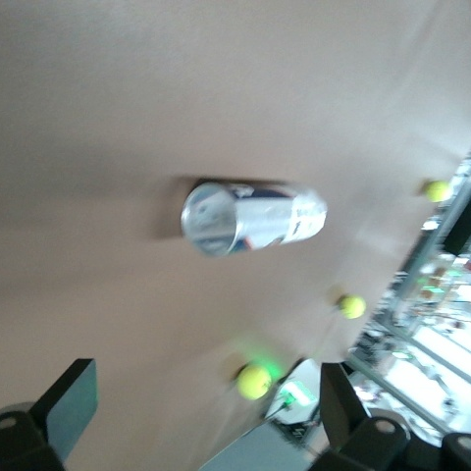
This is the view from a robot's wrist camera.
Look at the ball located at [254, 380]. Is the can located at [228, 218] farther from the camera than that, or closer?
Answer: Closer
For the ball located at [254, 380] to reach the can located at [228, 218], which vertical direction in the image does it need to move?
Answer: Up
Looking at this image, is the ball located at [254, 380] narrow enough for a gripper whose fingers open to 1.3 in? Answer yes or no.
Answer: No
